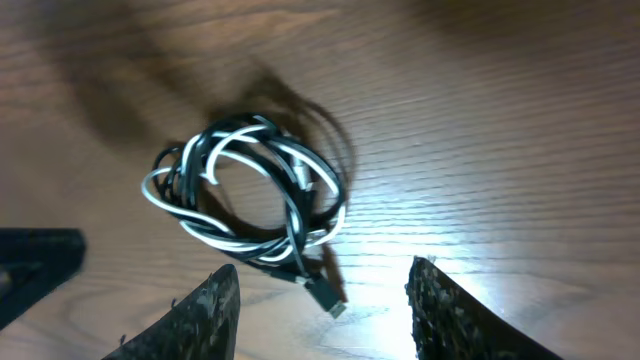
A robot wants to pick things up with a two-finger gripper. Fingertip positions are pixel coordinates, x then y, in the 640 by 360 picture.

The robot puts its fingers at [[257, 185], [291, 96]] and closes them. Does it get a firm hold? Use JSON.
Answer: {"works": true}

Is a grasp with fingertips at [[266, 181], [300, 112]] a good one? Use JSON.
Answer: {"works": true}

